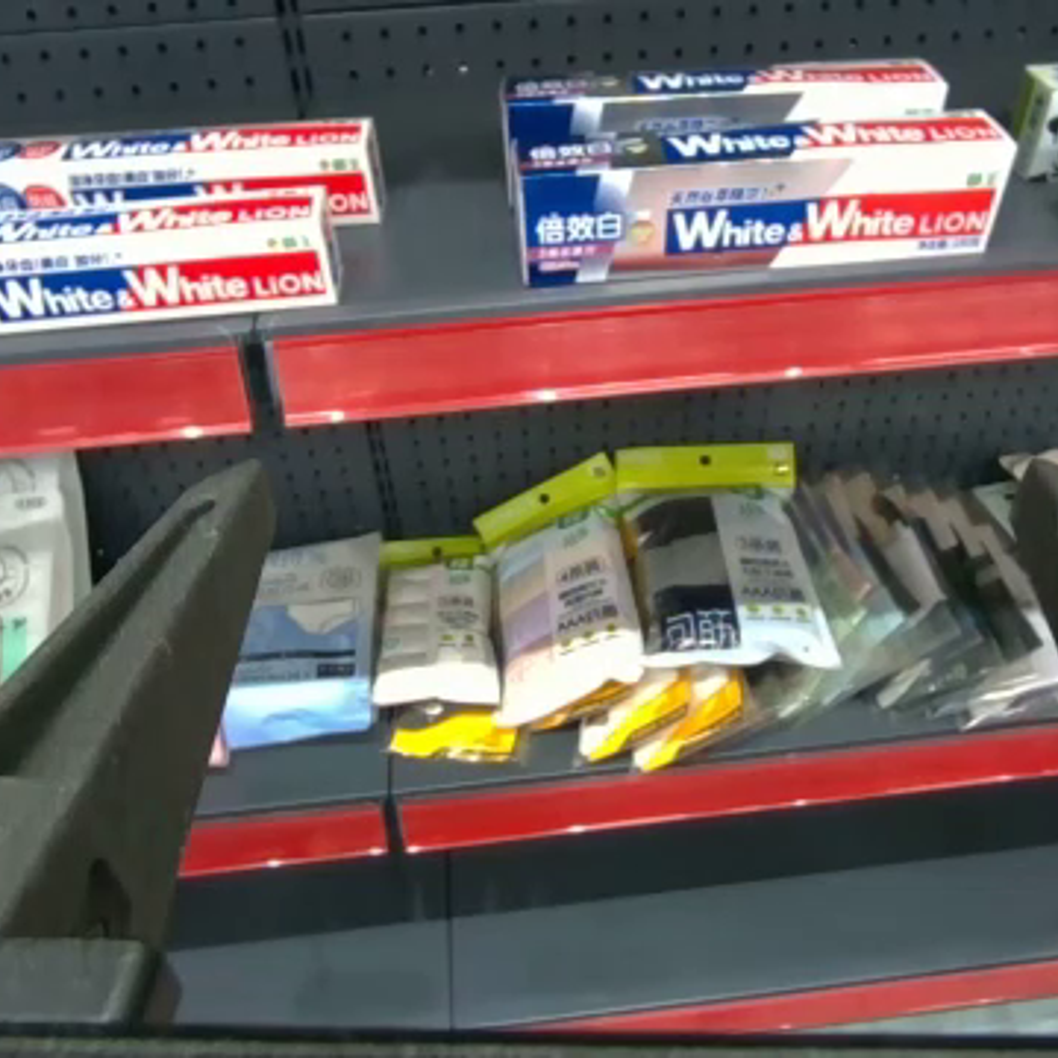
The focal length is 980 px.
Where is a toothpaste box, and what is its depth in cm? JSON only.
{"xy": [1, 274], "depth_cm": 44.2}
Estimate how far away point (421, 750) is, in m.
0.78
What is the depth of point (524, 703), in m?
0.75
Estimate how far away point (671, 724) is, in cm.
73.0
